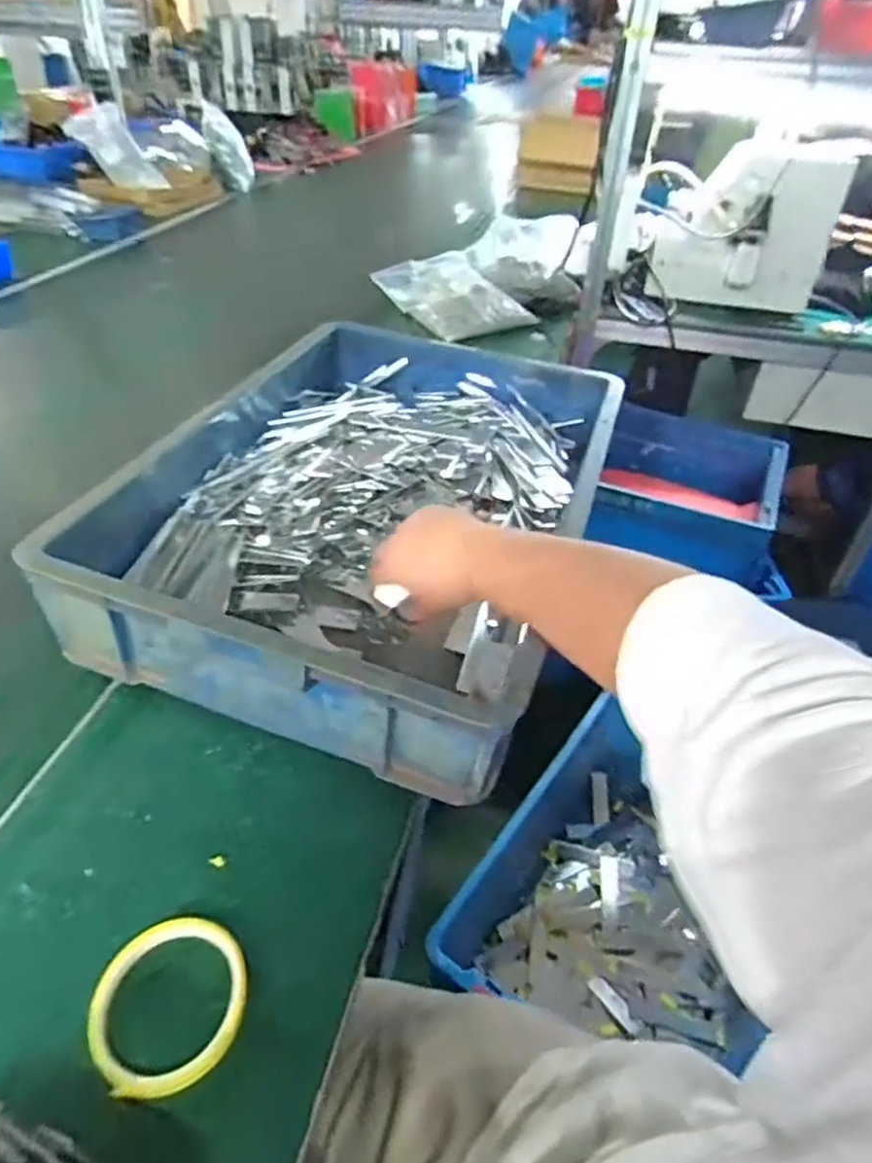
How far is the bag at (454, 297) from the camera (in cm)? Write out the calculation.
Edge pixels: (372, 274), (538, 321)
True size ≈ 34.5 cm
Size in pixels = sqrt((538 - 372)^2 + (321 - 274)^2) = 173 px
Focal length ≈ 700 px
Distance from the camera = focal length * true size / size in pixels = 700 * 34.5 / 173 = 139.6 cm
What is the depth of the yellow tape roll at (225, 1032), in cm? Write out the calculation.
Edge pixels: (167, 919), (167, 1099)
True size ≈ 10.9 cm
Size in pixels = 1099 - 919 = 180 px
Distance from the camera = focal length * true size / size in pixels = 700 * 10.9 / 180 = 42.4 cm
